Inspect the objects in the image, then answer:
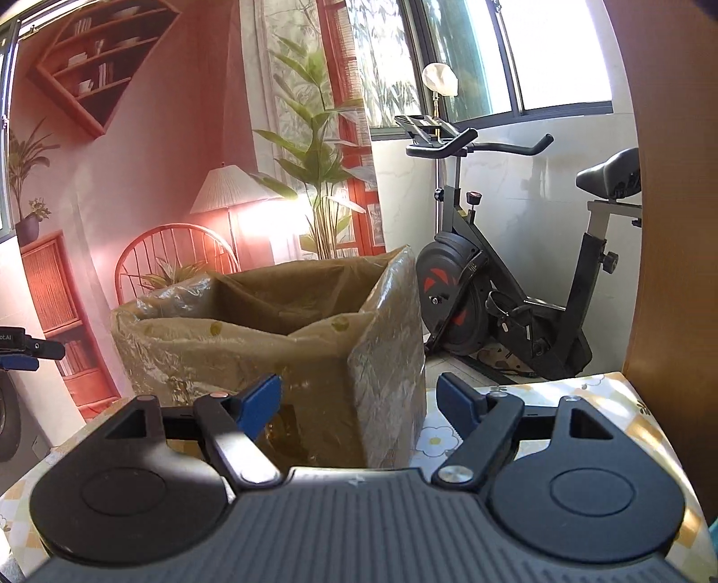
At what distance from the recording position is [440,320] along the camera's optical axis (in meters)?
1.347

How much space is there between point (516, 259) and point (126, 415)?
1421 millimetres

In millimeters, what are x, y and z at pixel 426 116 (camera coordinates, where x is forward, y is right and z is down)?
(1182, 279, -713)

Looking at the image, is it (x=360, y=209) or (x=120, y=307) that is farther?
(x=360, y=209)

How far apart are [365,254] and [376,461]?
3.092 feet

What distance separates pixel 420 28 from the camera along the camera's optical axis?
1392 mm

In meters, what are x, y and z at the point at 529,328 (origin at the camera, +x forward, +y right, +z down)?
(0.861, 0.494, 0.092)

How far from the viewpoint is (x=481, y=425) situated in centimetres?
7.3

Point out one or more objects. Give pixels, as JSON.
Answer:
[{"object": "wooden panel", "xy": [673, 224]}, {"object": "exercise bike", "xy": [507, 287]}]

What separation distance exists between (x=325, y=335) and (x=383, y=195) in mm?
1333

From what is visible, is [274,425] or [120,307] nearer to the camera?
[274,425]

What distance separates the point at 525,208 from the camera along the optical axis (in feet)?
3.810

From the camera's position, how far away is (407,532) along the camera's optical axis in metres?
0.041

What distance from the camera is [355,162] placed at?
1035mm

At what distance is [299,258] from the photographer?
1043 mm

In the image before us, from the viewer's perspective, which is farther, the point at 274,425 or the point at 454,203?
the point at 454,203

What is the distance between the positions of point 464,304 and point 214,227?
0.915 m

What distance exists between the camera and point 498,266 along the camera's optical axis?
1.018m
